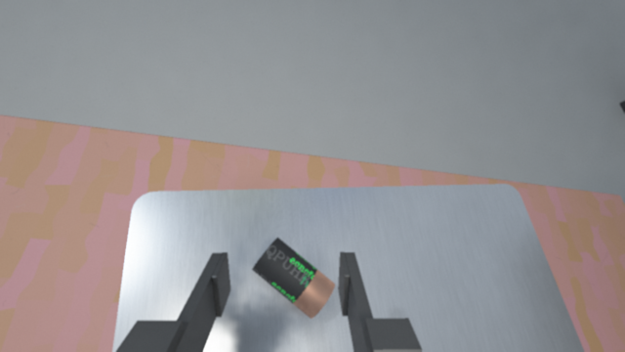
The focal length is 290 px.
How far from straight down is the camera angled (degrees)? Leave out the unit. 27
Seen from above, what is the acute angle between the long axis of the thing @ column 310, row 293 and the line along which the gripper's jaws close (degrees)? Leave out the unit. 37
